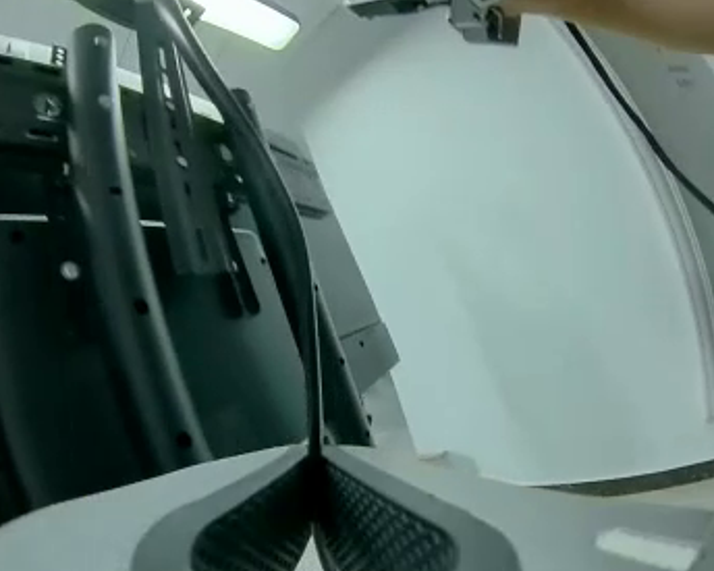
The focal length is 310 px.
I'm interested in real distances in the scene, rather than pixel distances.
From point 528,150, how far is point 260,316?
4.172ft

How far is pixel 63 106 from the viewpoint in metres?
0.187

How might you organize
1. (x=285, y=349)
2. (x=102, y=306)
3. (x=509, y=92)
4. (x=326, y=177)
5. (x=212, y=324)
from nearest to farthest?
(x=102, y=306) → (x=212, y=324) → (x=285, y=349) → (x=509, y=92) → (x=326, y=177)

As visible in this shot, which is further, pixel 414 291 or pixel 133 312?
pixel 414 291

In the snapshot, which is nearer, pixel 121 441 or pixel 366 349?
pixel 121 441

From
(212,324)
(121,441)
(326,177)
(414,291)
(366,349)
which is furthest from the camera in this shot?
(326,177)

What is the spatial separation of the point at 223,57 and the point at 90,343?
6.841ft

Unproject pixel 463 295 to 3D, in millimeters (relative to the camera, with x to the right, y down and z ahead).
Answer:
(478, 44, 1392)

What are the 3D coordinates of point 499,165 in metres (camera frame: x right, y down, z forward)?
(0.597, -0.497, 1.240)

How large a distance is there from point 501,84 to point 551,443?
5.032 feet

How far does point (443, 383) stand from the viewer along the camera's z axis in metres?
1.481

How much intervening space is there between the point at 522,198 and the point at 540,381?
2.462 feet

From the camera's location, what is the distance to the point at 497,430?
52.82 inches

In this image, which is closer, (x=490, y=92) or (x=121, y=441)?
(x=121, y=441)

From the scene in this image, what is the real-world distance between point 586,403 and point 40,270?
5.259 feet

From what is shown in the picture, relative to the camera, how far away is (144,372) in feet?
0.532

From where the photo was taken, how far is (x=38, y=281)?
180mm

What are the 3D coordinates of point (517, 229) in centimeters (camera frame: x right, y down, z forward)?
(65.7, -22.8, 123.3)

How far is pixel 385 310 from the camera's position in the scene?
163.9 centimetres

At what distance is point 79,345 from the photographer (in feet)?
0.635

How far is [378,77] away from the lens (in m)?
1.490

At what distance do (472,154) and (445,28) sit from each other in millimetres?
655

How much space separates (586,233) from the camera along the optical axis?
42.68 inches
